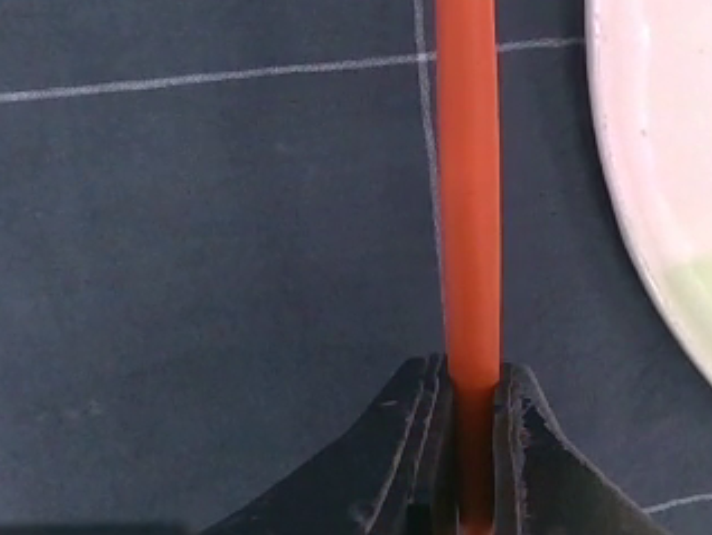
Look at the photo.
From where the picture was taken, pixel (x=251, y=142) is about 15.6 cm away.
Pixel (x=572, y=294) is at a depth of 16.5 cm.
Judging by eye, pixel (x=3, y=383) is 15.9 cm from the camera.
Along the camera's viewing axis, pixel (x=343, y=12) is 15.2 cm out.
The camera is separated from pixel (x=560, y=135) by 15.9 cm.
Relative to the camera, pixel (x=1, y=12) sits at a depth of 14.8 cm.
From the lens, pixel (x=549, y=135) is about 15.9 cm away.
Between pixel (x=572, y=294) and pixel (x=343, y=12), the distance is 6.7 cm.
